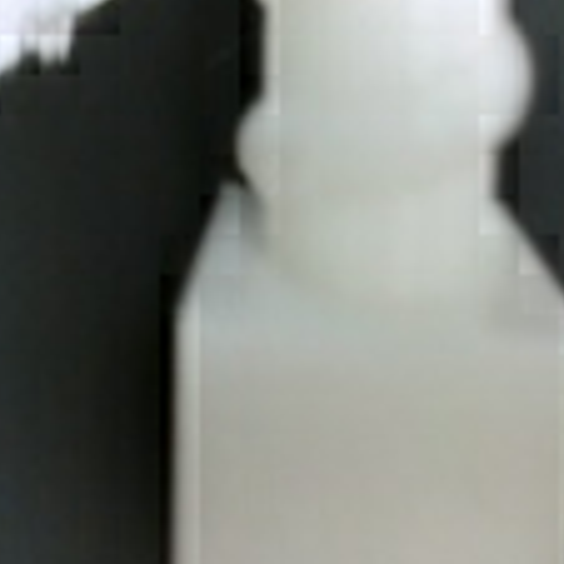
**Tell me how far it is between the held leg at (371, 466) and the surface at (426, 267).**
Roughly 0.9cm.

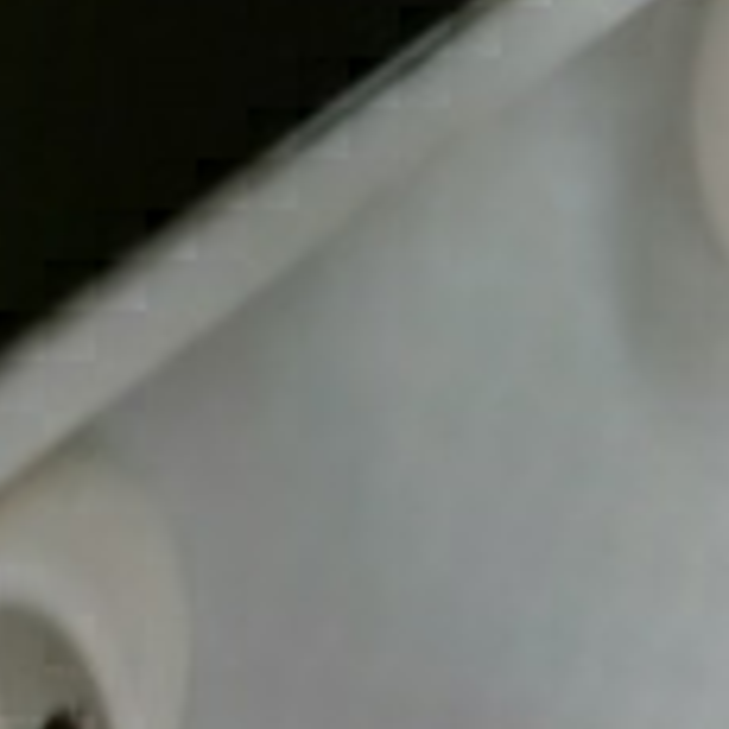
**Tell me how far it is between the surface at (218, 53) and the surface at (79, 605).**
Roughly 4.7cm.

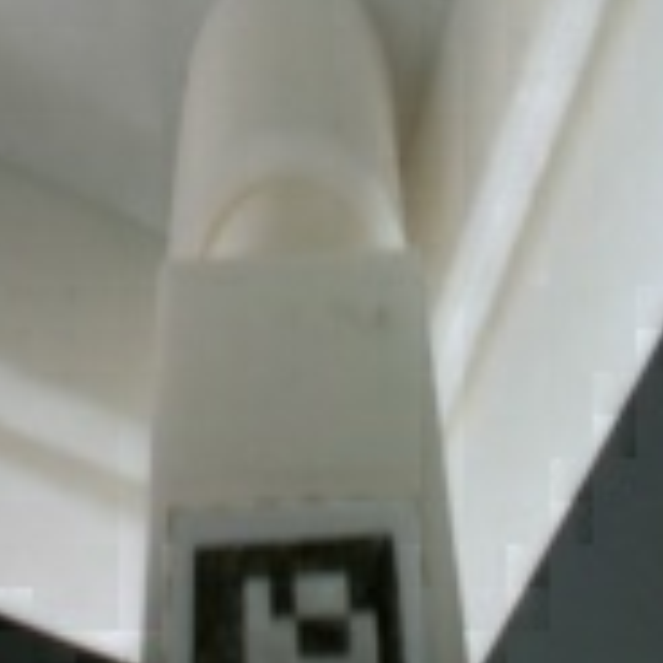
**Tell me how far it is between the surface at (288, 169) and the surface at (439, 358).**
Roughly 3.0cm.

